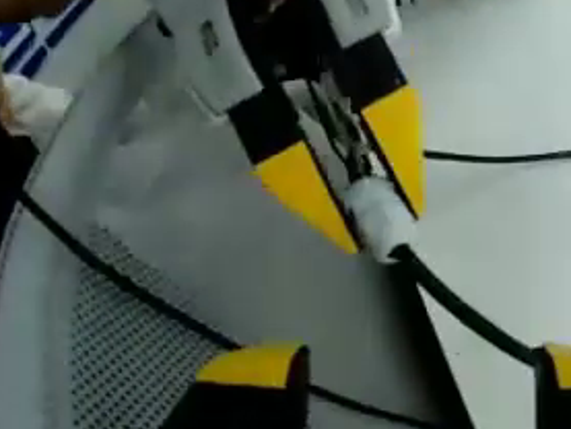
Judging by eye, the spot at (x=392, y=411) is 0.266 metres from the camera.
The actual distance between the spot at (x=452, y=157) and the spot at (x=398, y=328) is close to 0.171 metres.
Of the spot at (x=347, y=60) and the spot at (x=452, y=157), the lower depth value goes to the spot at (x=347, y=60).
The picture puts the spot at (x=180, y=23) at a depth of 0.150 metres.
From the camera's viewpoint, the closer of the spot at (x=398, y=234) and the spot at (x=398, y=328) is the spot at (x=398, y=234).
